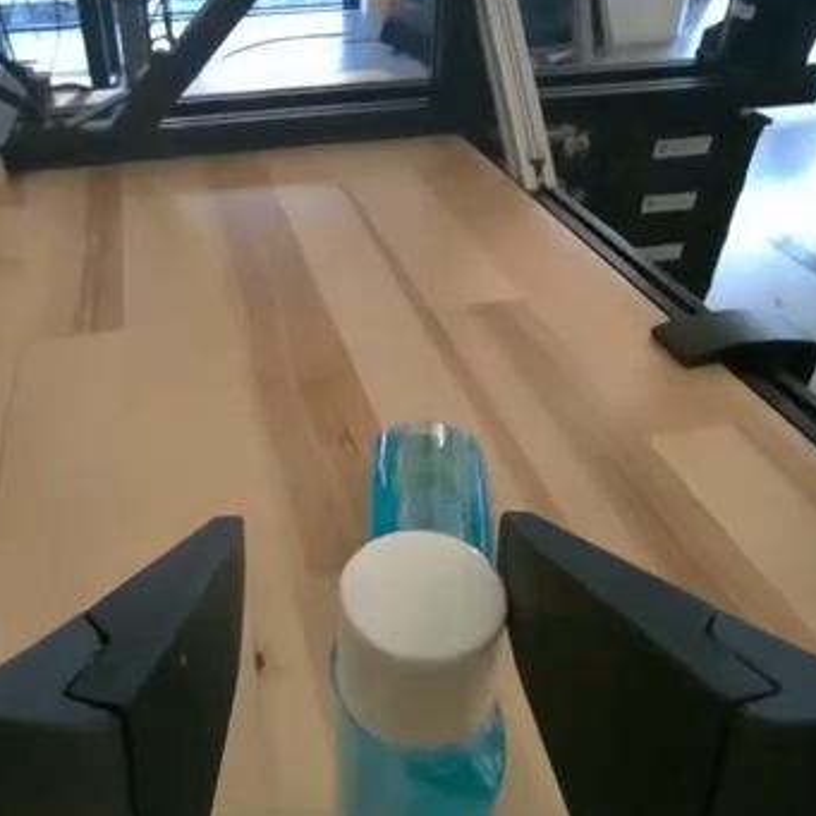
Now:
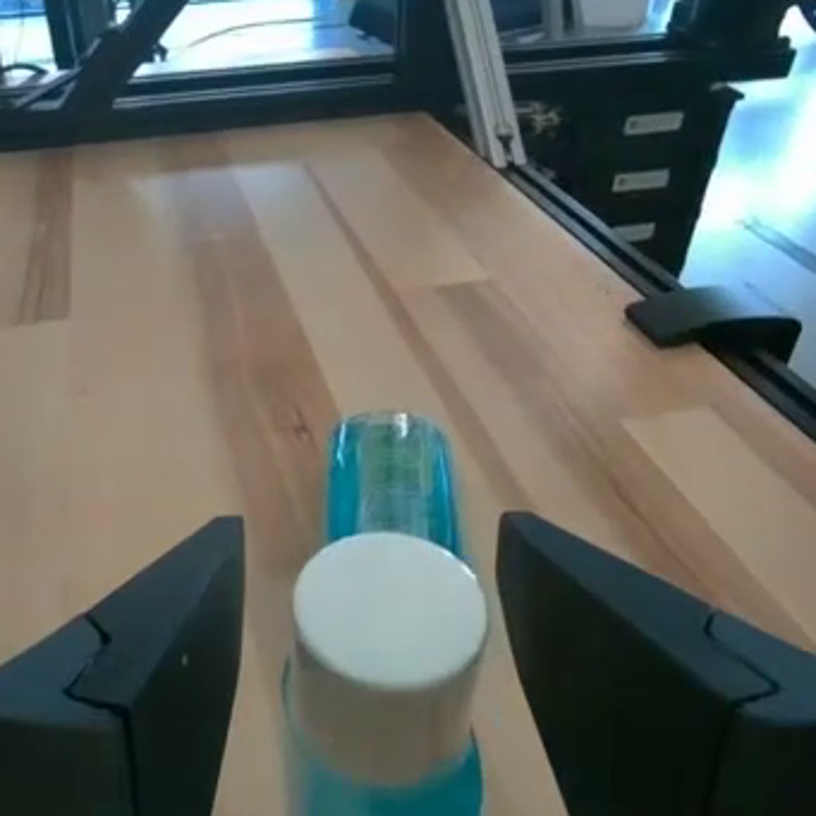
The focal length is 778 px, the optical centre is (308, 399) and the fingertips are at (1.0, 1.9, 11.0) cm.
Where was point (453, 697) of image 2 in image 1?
[478, 669]
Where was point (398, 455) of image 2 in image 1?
[436, 463]
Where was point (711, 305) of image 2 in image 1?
[736, 327]
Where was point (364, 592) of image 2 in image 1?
[400, 582]
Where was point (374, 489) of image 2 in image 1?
[414, 494]
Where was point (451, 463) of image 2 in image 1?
[485, 471]
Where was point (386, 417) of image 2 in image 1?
[424, 428]
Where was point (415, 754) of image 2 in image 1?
[447, 719]
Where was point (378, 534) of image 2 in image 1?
[412, 533]
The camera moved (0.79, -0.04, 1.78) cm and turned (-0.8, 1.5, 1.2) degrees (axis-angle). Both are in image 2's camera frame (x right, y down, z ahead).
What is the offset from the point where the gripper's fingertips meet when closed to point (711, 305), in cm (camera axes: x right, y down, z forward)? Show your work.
In image 1: (736, 327)
Lens distortion: small
Without the rotation = (736, 327) rotated by (0.8, -1.5, -1.2) degrees = (709, 308)
Parallax in y = 308 - 305 = 3 px, too small to triangulate
Depth ~ 29.9 cm
Right of the camera = (x - centre x) * depth / focal length = (711 - 308) * 29.9 / 778 = 15.5 cm
Down from the camera = (y - centre y) * depth / focal length = (305 - 399) * 29.9 / 778 = -3.6 cm
From the fingertips = (right, down, depth) - fingertips = (15.5, -3.6, 29.9) - (1.0, 1.9, 11.0) = (14.5, -5.5, 18.9) cm
If I closed now, would that point be between the fingertips? no
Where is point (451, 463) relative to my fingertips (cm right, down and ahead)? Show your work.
In image 1: (485, 471)
Lens distortion: small
Without the rotation = (485, 471) rotated by (0.8, -1.5, -1.2) degrees = (465, 456)
Parallax in x = 465 - 451 = 14 px
Pixels from centre = 465 - 308 = 157 px
Depth = (focal length * move right - pixels from centre * move ahead) / parallax = (778 * 0.79 - 157 * 1.78) / 14 = (614.62 - 279.46) / 14 = 335.16 / 14 = 23.9 cm
Right of the camera = (x - centre x) * depth / focal length = (451 - 308) * 23.9 / 778 = 4.4 cm
Down from the camera = (y - centre y) * depth / focal length = (463 - 399) * 23.9 / 778 = 2.0 cm
From the fingertips = (right, down, depth) - fingertips = (4.4, 2.0, 23.9) - (1.0, 1.9, 11.0) = (3.4, 0.1, 12.9) cm
If I closed now, would that point be between the fingertips? no
